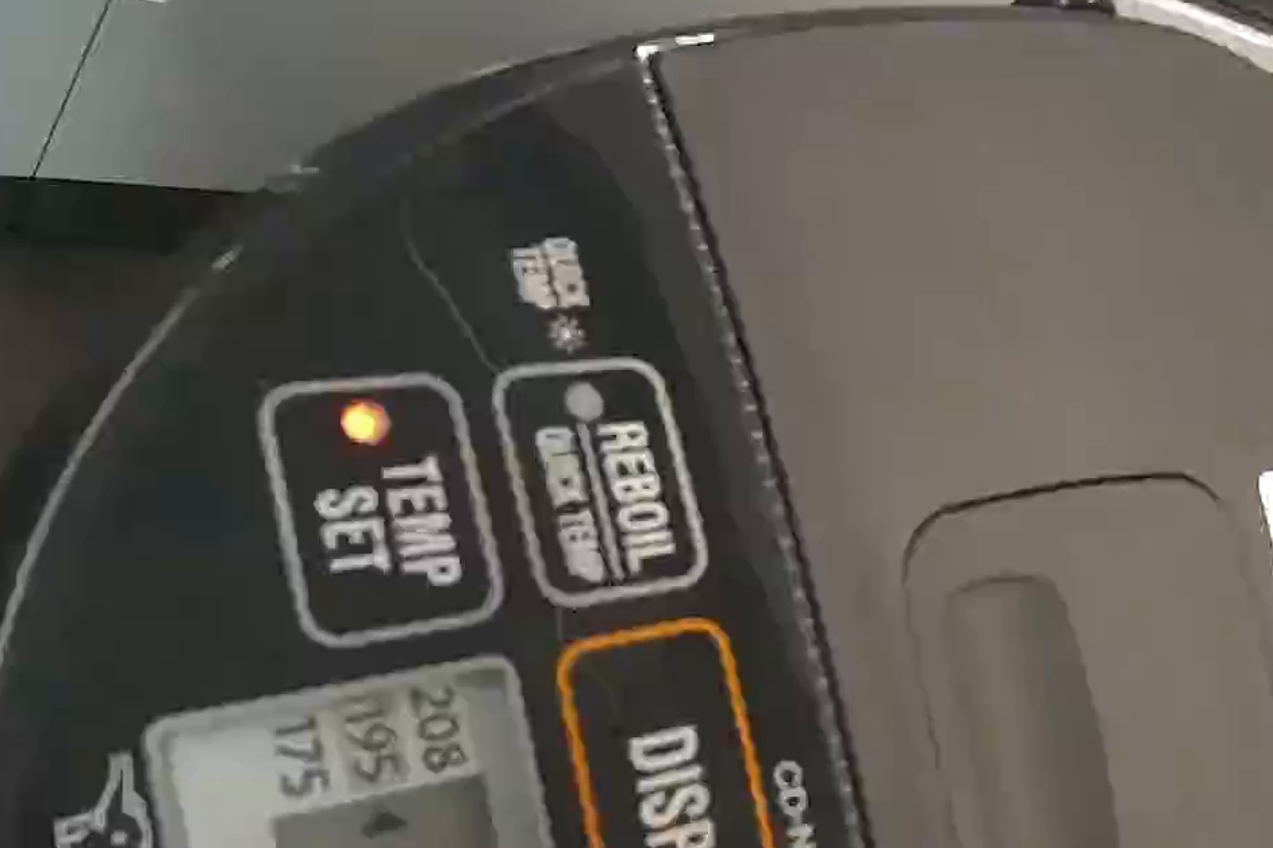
I'm curious how wide the button at pixel column 376, row 471 is. -> 0.017 metres.
